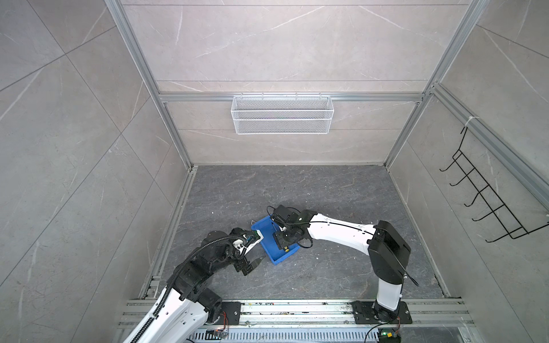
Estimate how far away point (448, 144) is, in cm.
85.2
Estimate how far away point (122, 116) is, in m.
0.747
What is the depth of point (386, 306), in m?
0.626
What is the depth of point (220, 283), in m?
0.821
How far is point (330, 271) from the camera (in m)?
0.850
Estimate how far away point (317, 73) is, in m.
0.874
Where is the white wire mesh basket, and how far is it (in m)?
(309, 117), 0.959 m
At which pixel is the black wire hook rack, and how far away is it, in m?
(498, 208), 0.640 m
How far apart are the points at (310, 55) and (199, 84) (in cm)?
48.4
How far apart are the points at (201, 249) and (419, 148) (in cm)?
107.9
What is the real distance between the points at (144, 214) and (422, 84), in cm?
132.0
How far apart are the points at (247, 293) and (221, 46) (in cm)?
94.8
